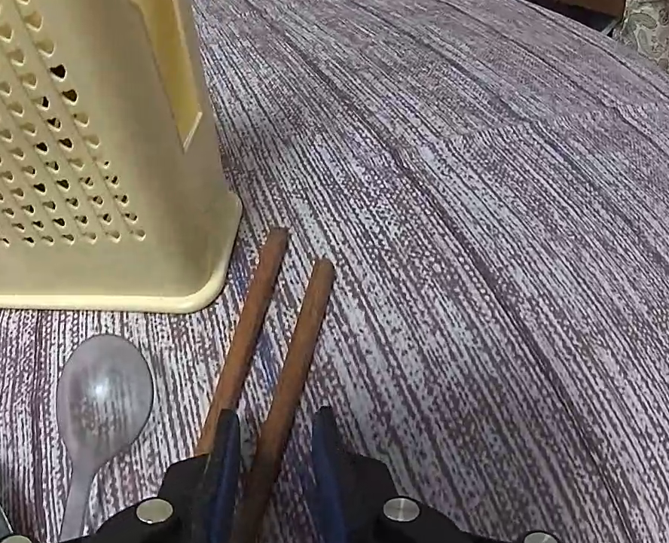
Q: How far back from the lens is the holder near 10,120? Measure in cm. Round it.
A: Roughly 9 centimetres from the viewpoint.
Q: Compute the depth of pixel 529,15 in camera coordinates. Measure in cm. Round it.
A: Estimated at 35 centimetres.
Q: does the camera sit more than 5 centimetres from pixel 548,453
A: yes
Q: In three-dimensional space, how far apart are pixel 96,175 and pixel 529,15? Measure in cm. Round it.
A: Around 40 centimetres.
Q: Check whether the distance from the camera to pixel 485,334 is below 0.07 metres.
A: no
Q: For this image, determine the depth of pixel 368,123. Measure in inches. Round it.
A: About 9 inches from the camera.
